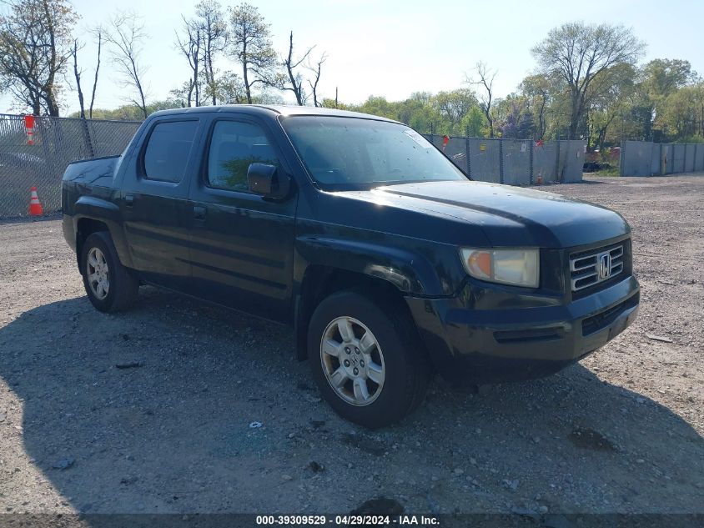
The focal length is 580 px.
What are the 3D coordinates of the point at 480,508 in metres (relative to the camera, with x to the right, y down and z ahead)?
(0.60, 1.14, 2.69)

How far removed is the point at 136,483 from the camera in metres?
2.88

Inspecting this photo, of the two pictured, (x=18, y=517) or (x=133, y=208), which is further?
(x=133, y=208)

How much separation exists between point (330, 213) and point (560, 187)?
2460 cm

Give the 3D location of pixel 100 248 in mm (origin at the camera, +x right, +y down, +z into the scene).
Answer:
(-2374, -150, 5428)

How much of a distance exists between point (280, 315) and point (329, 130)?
1375 mm

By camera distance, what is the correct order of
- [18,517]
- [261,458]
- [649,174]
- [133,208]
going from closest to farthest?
[18,517], [261,458], [133,208], [649,174]

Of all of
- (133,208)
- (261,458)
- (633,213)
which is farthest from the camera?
(633,213)

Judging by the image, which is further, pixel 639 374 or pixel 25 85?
pixel 25 85

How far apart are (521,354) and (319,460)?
120 centimetres

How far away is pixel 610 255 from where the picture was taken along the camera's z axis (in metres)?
3.39

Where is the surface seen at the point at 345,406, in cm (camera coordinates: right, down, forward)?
(-4, 85, 343)

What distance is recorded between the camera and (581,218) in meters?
3.25

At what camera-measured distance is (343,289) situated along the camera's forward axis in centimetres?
343

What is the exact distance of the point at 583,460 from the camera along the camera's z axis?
309 centimetres

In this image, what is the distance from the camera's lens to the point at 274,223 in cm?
373

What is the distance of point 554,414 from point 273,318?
1.93 m

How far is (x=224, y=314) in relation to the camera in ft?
18.3

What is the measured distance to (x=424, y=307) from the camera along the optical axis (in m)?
2.98

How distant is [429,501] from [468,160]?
70.4ft

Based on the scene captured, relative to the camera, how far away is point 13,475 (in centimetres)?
295

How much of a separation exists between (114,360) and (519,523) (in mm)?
3230

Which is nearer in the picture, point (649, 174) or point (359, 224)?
point (359, 224)
